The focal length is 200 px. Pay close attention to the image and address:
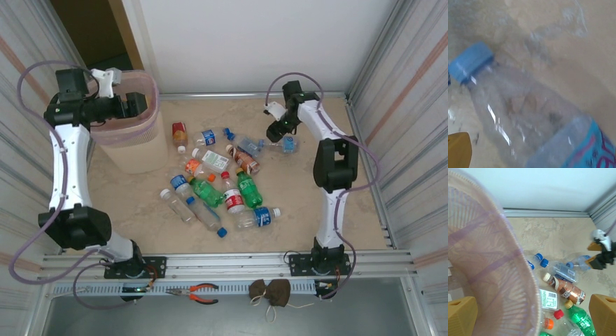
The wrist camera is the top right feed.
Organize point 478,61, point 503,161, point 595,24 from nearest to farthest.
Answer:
point 478,61, point 595,24, point 503,161

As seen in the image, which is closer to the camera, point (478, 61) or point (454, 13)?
point (478, 61)

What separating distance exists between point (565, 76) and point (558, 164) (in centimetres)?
7.1

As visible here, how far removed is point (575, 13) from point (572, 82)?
0.191 ft

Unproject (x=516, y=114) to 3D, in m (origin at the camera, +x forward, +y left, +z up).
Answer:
(0.179, 0.014, -0.027)

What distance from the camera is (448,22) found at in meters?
0.165

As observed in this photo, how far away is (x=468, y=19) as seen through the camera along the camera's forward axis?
0.538ft

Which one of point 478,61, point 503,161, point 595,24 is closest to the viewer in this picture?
point 478,61

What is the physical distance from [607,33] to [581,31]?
2.2 centimetres

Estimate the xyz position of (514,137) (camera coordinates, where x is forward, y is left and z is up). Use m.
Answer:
(0.184, 0.015, -0.047)

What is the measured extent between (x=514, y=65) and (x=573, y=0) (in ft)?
0.240

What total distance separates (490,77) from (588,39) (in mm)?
89

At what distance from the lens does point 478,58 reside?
13.2cm

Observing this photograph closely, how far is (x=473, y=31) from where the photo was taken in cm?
16.6

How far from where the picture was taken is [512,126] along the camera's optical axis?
18.1 cm

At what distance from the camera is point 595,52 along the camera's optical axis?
167 mm

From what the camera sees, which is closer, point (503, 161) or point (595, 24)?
point (595, 24)

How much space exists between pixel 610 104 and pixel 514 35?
4.08 inches

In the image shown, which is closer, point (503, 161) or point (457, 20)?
point (457, 20)

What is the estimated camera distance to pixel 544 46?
0.549 ft

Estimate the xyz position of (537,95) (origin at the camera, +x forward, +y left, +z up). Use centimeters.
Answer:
(17.6, -0.5, -1.0)

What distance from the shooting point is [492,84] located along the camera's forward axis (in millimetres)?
174

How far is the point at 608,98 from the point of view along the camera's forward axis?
17.5 centimetres
